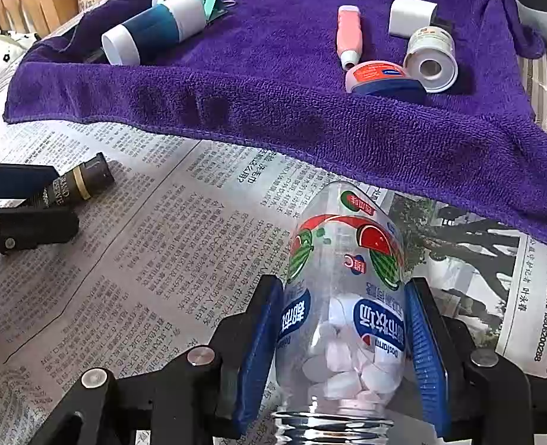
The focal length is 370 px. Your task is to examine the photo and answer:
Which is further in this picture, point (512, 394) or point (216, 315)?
point (216, 315)

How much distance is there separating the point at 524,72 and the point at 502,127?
0.468 ft

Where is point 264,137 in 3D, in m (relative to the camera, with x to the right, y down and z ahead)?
(-0.005, -0.038, 0.162)

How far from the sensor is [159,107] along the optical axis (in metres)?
0.17

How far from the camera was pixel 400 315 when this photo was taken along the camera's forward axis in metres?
0.10

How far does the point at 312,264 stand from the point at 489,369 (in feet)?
0.18

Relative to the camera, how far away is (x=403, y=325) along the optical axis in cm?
9.7

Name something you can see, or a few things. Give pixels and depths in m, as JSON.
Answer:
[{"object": "candy bottle", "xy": [347, 303], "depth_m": 0.093}]

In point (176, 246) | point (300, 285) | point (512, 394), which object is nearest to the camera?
point (512, 394)

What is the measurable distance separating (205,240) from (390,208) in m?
0.08

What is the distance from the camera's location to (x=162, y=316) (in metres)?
0.13

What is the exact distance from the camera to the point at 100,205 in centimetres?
16.8

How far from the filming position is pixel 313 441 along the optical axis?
0.259 feet

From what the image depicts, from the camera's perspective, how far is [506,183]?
0.376 feet

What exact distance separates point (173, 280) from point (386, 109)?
103mm

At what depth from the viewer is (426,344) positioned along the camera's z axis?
0.276ft

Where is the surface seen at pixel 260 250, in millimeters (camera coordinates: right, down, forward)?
(-5, 11, 140)

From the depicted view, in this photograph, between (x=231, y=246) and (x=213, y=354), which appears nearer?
(x=213, y=354)
